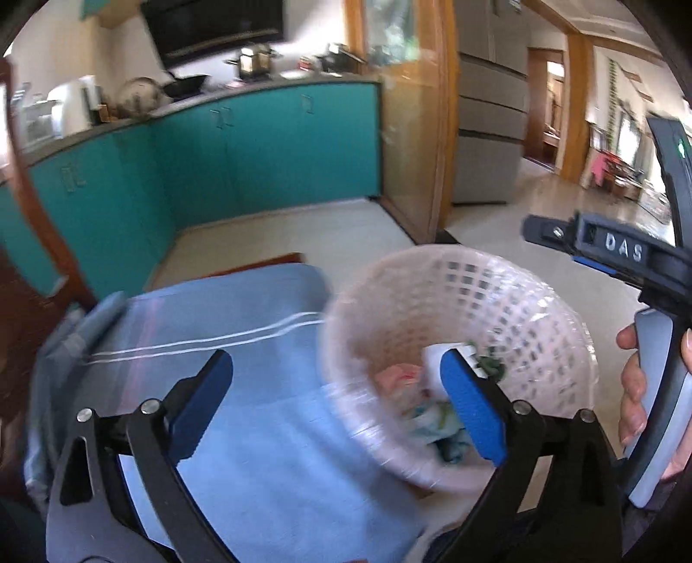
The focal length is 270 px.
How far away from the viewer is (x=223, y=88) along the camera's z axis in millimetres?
1089

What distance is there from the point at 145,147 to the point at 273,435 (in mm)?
1461

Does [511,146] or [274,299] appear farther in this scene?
[511,146]

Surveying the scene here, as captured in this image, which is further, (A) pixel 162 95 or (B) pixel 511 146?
(B) pixel 511 146

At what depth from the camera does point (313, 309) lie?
28.3cm

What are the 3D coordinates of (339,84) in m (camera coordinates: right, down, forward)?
(0.023, -1.037, 1.143)

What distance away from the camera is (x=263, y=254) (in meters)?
1.219

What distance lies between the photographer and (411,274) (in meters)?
0.301

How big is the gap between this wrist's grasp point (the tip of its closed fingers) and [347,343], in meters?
0.073

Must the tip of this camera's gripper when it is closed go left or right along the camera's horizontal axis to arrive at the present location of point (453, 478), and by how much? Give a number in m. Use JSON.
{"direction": "right", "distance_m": 0.069}

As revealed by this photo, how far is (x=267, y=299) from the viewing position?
0.307 m

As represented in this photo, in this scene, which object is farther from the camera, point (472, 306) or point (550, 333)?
point (472, 306)

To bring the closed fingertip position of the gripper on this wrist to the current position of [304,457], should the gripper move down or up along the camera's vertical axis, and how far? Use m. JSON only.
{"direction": "down", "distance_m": 0.101}

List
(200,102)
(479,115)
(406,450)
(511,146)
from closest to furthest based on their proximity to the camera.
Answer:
(406,450)
(200,102)
(479,115)
(511,146)

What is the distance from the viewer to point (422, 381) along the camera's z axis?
0.292m

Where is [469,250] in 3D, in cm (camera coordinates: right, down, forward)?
(17.1, -3.6, 30.6)

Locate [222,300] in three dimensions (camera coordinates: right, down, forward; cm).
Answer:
(-14.2, 2.8, 31.2)

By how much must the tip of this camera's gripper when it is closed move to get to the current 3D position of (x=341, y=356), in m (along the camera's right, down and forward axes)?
(0.005, 0.023, 0.060)

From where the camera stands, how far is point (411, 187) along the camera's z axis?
1.180 metres

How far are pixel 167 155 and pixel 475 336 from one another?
5.185 feet

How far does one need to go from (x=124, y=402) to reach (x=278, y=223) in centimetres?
134.5

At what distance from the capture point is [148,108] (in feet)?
3.472

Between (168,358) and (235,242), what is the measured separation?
116.2cm

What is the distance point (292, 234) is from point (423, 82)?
38.40 inches

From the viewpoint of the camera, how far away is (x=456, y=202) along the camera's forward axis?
1.549 meters

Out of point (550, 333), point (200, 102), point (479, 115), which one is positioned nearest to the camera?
point (550, 333)

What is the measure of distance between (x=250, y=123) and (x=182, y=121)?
385 mm
